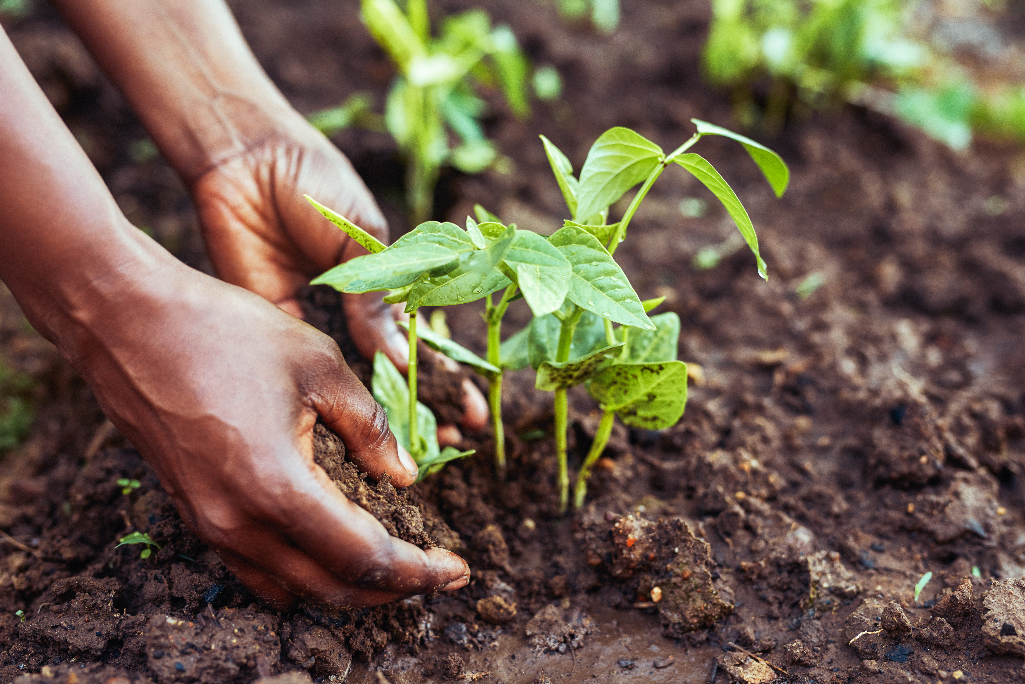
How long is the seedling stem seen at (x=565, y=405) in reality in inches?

3.8 inches.

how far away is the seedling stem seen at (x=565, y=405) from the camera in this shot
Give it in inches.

15.2 inches.

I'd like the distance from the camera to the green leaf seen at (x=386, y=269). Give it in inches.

11.2 inches.

